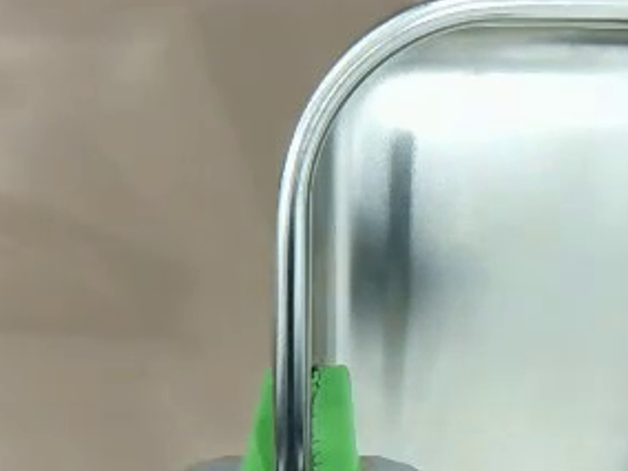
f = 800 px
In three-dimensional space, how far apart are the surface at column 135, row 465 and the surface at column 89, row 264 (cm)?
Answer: 10.2 centimetres.
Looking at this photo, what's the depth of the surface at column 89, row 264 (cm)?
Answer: 34.5 centimetres.
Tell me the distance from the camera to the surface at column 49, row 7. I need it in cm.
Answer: 31.8 centimetres.
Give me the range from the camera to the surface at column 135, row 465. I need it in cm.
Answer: 36.9 centimetres.
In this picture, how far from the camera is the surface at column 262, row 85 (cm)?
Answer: 33.3 centimetres.
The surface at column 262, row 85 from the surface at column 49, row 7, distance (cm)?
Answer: 9.7 centimetres.
